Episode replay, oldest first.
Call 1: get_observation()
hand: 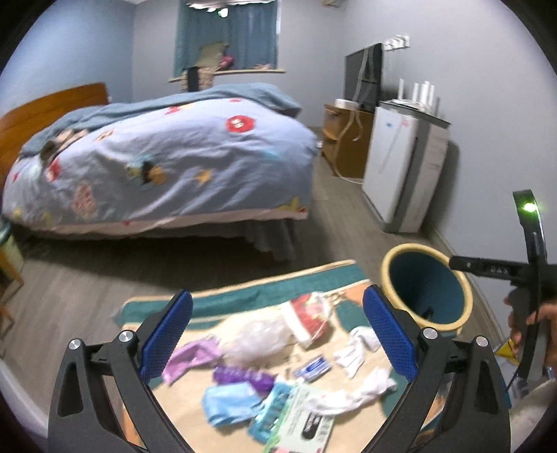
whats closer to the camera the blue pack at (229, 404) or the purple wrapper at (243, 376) the blue pack
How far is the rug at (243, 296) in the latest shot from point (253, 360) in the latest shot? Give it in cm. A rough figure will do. 13cm
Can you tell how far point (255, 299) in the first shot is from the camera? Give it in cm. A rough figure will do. 39cm
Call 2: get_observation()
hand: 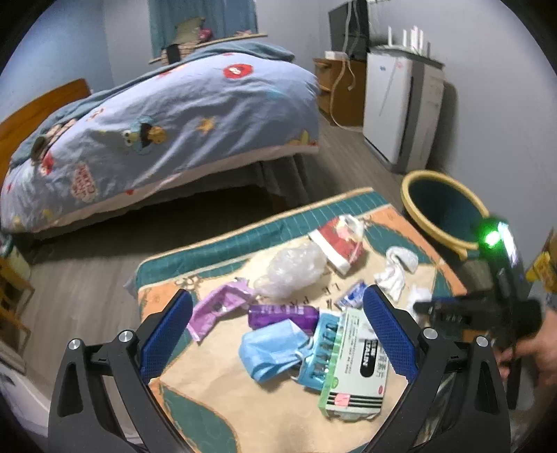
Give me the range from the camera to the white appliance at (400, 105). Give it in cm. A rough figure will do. 69cm
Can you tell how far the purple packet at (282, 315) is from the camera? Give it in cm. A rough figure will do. 25cm
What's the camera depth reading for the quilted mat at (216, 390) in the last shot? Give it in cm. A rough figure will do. 21cm
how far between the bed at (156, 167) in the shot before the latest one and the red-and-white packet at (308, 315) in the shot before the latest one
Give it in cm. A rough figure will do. 54cm
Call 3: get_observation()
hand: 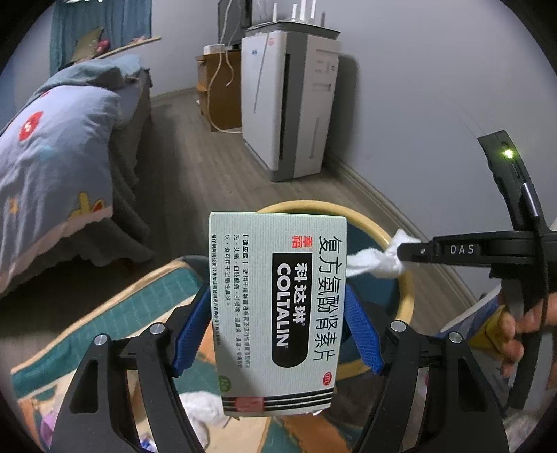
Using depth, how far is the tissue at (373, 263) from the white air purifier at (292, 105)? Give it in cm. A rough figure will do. 62cm
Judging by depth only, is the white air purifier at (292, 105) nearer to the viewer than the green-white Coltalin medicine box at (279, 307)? no
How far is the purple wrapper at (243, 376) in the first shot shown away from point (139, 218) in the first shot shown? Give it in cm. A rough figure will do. 55cm
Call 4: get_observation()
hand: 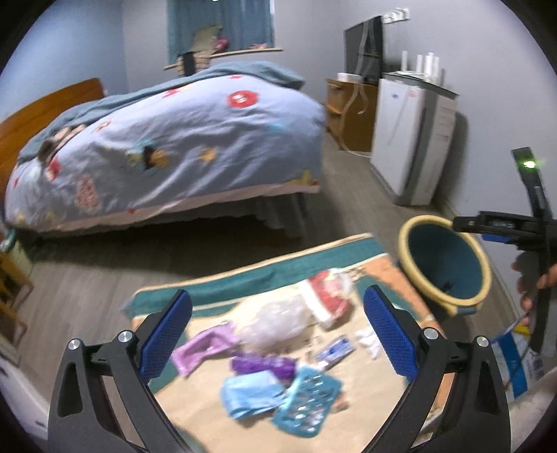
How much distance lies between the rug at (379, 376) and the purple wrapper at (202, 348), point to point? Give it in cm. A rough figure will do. 27cm
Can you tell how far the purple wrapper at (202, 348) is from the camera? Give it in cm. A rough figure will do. 27cm
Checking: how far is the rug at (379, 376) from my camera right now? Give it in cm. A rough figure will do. 24cm
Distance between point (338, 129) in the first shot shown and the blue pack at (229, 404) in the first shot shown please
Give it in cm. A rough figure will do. 151cm
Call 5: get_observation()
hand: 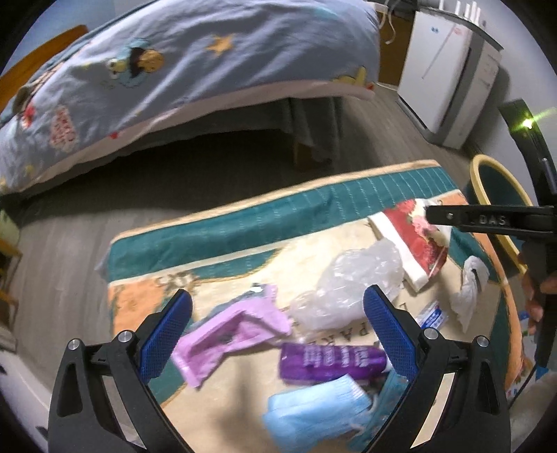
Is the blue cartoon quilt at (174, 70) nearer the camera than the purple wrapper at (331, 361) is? no
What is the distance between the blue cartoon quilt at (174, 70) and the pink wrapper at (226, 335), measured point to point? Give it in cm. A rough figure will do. 44cm
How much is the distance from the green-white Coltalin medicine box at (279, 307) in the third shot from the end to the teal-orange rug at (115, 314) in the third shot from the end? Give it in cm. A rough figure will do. 26cm
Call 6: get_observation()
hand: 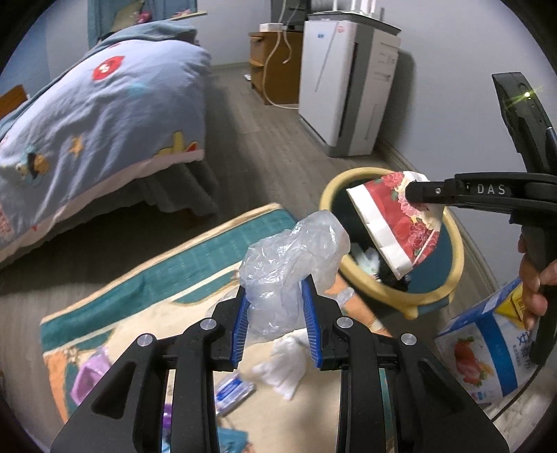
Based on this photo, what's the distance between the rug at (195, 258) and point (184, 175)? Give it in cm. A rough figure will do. 25cm
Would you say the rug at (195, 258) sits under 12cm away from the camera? no
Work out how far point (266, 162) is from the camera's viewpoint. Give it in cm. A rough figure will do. 80cm
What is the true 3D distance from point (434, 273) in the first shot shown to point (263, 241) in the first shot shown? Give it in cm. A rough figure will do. 51cm
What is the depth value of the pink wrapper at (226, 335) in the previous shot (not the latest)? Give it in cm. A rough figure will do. 16cm
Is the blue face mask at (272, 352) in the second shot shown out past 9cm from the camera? yes
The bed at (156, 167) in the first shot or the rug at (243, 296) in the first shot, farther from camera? the bed
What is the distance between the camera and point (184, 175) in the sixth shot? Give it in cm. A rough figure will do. 44cm
